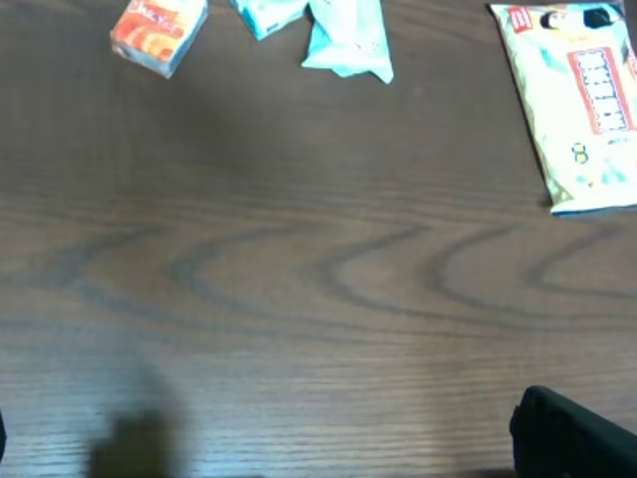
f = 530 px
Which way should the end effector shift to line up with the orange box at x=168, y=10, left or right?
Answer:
left
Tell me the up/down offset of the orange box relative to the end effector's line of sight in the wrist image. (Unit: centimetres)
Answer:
up: 4.6
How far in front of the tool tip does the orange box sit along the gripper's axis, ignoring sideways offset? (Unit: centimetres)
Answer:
38.5
